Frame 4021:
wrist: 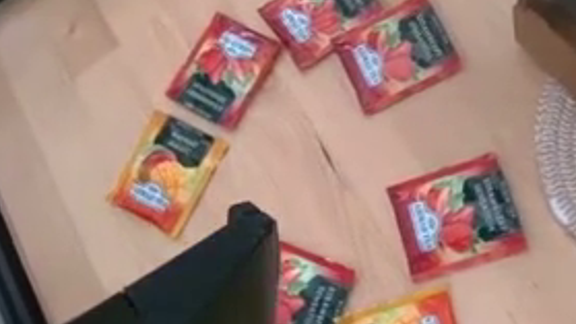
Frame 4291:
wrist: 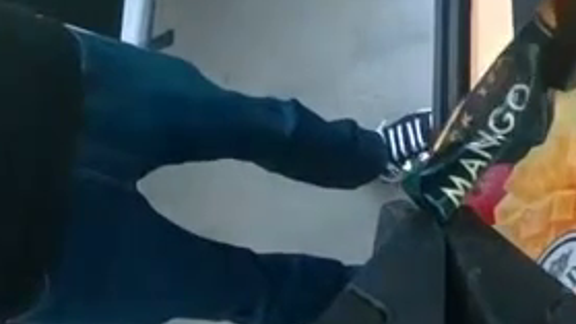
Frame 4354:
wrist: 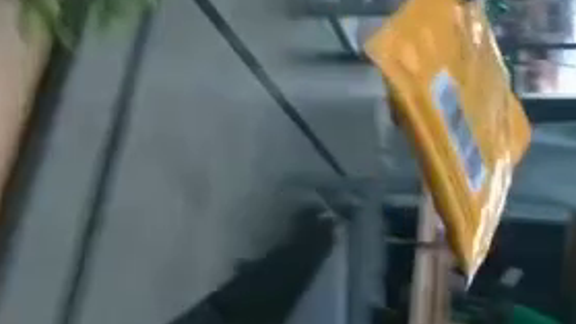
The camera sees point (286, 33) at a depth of 127.3 in.
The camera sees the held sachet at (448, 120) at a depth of 6.7 in.
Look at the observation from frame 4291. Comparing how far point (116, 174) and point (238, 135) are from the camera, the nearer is point (116, 174).
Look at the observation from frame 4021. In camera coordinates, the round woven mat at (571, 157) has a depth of 16.0 in.
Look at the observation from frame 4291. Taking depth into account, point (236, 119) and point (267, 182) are 27.0 in apart.
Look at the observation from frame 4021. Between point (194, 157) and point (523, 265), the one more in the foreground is point (523, 265).
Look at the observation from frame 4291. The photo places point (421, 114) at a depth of 55.6 in.
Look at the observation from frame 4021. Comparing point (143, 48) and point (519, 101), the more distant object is point (143, 48).
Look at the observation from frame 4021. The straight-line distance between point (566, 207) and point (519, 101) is 3.1 in.
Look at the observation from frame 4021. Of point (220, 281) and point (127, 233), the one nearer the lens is point (220, 281).
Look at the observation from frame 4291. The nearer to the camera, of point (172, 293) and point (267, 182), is point (172, 293).
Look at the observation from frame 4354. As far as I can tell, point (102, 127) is 80.7 in from the camera.
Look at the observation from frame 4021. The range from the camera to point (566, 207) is 15.8 in.
